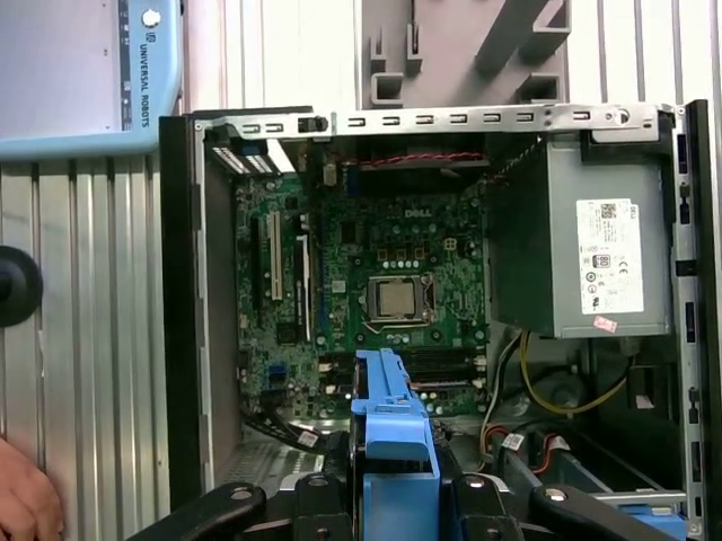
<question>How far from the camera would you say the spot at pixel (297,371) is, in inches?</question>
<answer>17.2 in.</answer>
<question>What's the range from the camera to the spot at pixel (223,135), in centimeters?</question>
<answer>30.6 cm.</answer>
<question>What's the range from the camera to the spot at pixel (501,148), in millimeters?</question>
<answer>338 mm.</answer>
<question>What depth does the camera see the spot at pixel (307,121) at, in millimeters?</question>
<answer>288 mm.</answer>
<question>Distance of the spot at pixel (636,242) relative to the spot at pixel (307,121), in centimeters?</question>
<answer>23.6 cm.</answer>
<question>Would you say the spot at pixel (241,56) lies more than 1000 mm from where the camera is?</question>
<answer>No.</answer>
